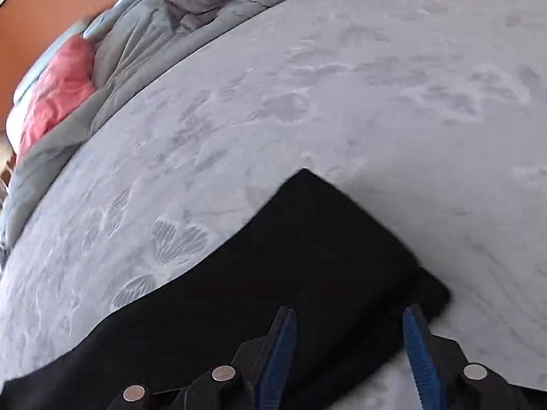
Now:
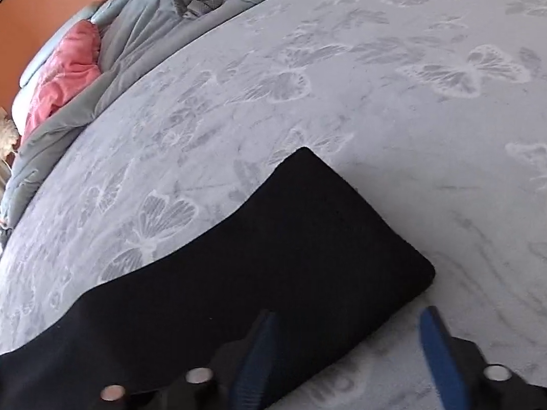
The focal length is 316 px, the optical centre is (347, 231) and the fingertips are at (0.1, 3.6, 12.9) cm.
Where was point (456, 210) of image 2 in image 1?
[468, 235]
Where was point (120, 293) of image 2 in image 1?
[133, 316]
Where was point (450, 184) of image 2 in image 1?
[460, 210]
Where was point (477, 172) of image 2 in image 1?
[485, 197]
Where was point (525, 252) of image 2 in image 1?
[532, 273]
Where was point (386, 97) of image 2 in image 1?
[393, 121]
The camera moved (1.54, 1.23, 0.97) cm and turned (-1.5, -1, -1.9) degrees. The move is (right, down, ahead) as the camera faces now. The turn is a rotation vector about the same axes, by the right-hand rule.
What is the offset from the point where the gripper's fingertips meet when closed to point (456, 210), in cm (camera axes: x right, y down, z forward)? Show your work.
Same point in image 1: (468, 235)
Lens distortion: small
With the camera's turn undone = (468, 235) rotated by (1.5, 1, 1.9) degrees = (474, 231)
Disparity in y = 231 - 210 = 21 px
Pixels from centre = 231 - 231 = 0 px
Depth = (focal length × move down - pixels from centre × move ahead) / disparity = (316 × 1.23 - 0 × 0.97) / 21 = (388.68 - 0) / 21 = 388.68 / 21 = 18.5 cm
Right of the camera ≈ 6.7 cm
Down from the camera ≈ -1.3 cm
Offset = (right, down, depth) - fingertips = (6.7, -1.3, 18.5) - (0.1, 3.6, 12.9) = (6.6, -4.9, 5.6) cm
Would closing now pinch that exact spot? no
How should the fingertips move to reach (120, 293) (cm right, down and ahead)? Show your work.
Same point in image 1: (133, 316)
Lens distortion: too large to triangulate
Depth ≈ 19.1 cm
Right of the camera ≈ -17.3 cm
Down from the camera ≈ 4.7 cm
Offset = (right, down, depth) - fingertips = (-17.3, 4.7, 19.1) - (0.1, 3.6, 12.9) = (-17.4, 1.1, 6.2) cm
Would closing now pinch that exact spot? no
